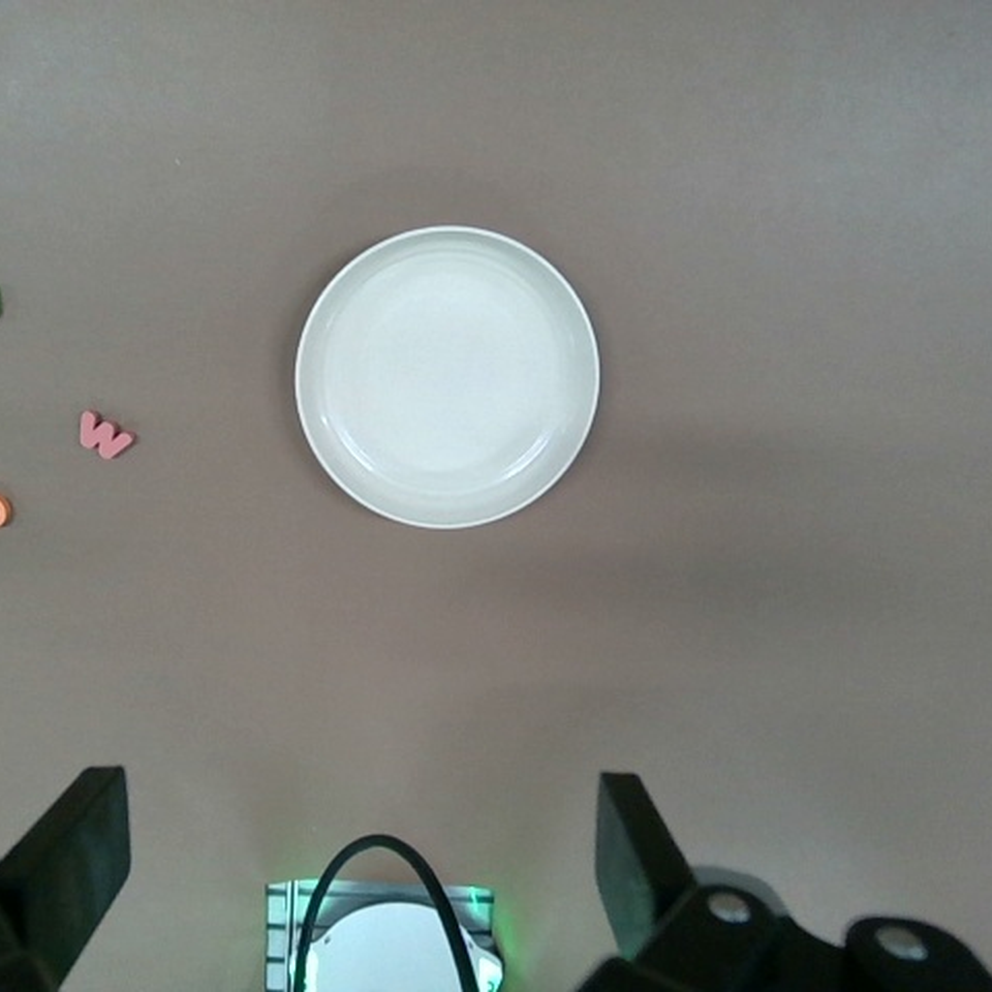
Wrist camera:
<question>from the fingertips, is the beige plate at (449, 377) under 30 centimeters away
Yes or no?</question>
<answer>No.</answer>
